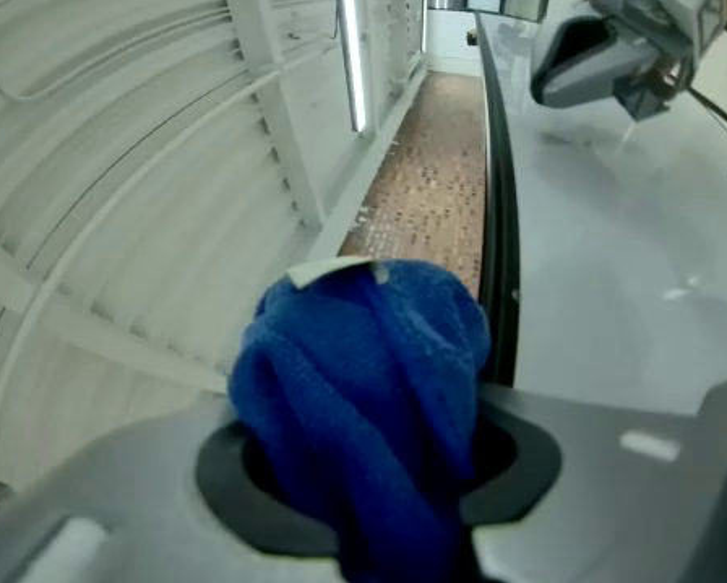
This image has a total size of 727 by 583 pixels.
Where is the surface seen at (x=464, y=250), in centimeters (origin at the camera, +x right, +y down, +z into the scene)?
(80.8, -31.2, 184.6)

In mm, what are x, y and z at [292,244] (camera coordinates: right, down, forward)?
(-586, -382, 1964)

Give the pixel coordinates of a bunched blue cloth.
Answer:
(364, 387)

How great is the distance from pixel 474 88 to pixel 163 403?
5986mm

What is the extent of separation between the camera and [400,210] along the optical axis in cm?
209.5

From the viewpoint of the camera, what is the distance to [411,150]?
8.269 feet

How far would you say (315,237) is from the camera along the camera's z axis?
2010mm

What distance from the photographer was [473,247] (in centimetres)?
185.8

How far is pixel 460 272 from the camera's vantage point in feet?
5.794

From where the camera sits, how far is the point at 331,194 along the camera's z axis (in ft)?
7.353

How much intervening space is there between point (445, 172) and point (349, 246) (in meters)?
1.342

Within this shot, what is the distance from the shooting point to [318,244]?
1974 millimetres

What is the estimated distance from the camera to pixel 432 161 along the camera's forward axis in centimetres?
240.2

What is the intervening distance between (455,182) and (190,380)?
8.891 feet
